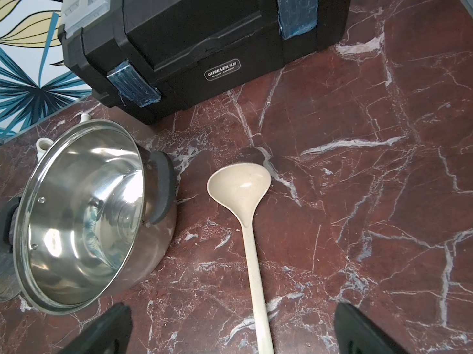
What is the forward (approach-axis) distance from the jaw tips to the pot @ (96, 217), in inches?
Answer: Around 11.9 inches.
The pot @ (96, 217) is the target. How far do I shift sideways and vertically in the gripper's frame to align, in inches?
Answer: 10.6 inches to the left; 6.0 inches down.
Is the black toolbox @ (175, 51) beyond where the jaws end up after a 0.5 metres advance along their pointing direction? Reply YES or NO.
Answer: NO.
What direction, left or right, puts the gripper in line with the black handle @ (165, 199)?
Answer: Left.
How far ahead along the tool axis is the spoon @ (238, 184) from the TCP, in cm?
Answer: Around 22.3 centimetres.
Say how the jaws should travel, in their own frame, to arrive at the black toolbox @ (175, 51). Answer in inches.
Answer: 3.1 inches to the left; 4.5 inches up; 11.6 inches forward.
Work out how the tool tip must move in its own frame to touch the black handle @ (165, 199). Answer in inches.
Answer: 3.0 inches to the left; 1.3 inches down; 6.1 inches forward.
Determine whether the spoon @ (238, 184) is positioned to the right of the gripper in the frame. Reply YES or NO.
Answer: YES.
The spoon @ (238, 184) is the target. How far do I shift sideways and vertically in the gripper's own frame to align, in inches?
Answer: 0.4 inches to the right; 1.8 inches down.
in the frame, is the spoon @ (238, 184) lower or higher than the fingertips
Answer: Higher.
